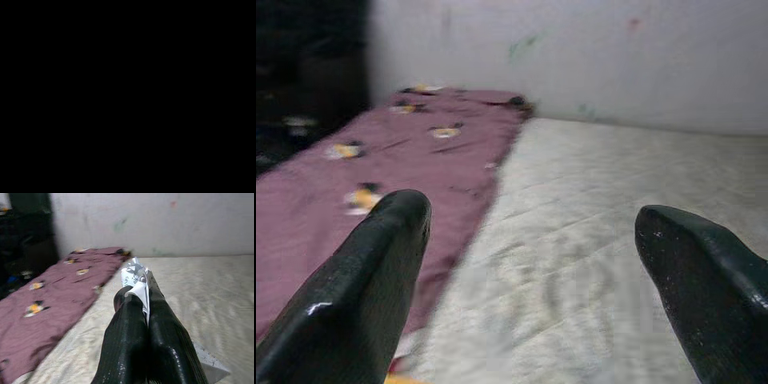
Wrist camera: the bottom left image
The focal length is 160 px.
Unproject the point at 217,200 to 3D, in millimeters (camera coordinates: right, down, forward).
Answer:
(577, -558, 1023)

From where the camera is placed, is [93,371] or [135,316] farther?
[93,371]

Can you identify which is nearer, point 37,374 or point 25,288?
point 37,374

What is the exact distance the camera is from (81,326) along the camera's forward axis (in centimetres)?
71.6

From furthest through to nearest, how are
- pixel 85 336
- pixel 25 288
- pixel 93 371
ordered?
1. pixel 25 288
2. pixel 85 336
3. pixel 93 371

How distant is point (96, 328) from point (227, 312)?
55.2 centimetres

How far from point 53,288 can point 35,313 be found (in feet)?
0.772

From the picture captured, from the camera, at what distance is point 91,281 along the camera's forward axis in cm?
100.5

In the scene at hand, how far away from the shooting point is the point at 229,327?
598 millimetres

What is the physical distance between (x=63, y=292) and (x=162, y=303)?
38.23 inches

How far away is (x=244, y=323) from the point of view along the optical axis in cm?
60.6

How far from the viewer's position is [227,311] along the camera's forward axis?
0.672 m

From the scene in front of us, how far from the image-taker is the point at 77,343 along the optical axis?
632mm

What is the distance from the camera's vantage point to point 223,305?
704mm

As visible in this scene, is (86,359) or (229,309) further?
(229,309)

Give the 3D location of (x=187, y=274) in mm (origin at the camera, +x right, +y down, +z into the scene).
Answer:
(377, -82, 985)

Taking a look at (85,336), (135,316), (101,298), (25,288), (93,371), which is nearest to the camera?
(135,316)

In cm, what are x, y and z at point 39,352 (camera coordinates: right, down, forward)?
(-31.2, 23.4, 58.8)

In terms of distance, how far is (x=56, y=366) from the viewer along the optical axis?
0.556 metres

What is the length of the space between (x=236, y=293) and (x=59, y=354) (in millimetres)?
828

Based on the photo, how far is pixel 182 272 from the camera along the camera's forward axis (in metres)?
1.009

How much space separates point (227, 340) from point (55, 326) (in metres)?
0.667

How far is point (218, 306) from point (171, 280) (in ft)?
1.016
